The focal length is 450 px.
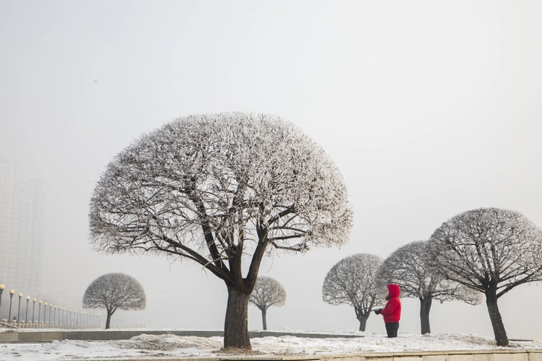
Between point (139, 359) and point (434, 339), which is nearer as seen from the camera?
point (139, 359)

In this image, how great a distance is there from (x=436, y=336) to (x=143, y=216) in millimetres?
17502

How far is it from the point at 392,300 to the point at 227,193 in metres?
10.9

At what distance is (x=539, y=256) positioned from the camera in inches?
843

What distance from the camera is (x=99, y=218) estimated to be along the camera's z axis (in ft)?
51.5

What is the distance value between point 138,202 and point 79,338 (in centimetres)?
1887

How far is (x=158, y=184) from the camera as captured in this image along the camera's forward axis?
14.7 metres

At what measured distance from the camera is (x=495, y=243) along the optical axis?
22.0m

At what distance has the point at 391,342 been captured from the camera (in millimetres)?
19156

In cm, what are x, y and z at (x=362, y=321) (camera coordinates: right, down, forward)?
(716, 1095, 3497)

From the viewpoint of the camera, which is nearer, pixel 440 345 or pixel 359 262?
pixel 440 345

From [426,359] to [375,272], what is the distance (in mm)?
24280

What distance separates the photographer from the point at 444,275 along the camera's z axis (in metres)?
23.6

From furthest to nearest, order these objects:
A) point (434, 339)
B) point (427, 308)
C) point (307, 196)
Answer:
point (427, 308) > point (434, 339) > point (307, 196)

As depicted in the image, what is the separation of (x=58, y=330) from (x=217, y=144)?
80.4ft

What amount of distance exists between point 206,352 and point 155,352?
1.58 m

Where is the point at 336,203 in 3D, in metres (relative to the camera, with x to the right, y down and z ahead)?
(2.34, 0.82, 15.93)

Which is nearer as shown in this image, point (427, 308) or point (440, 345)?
point (440, 345)

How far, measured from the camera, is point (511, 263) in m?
21.7

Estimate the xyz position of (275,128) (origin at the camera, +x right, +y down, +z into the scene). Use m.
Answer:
(0.14, -1.82, 15.70)

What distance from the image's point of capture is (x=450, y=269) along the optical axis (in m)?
22.7

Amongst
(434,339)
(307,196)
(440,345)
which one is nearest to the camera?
(307,196)

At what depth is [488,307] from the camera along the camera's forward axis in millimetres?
22828
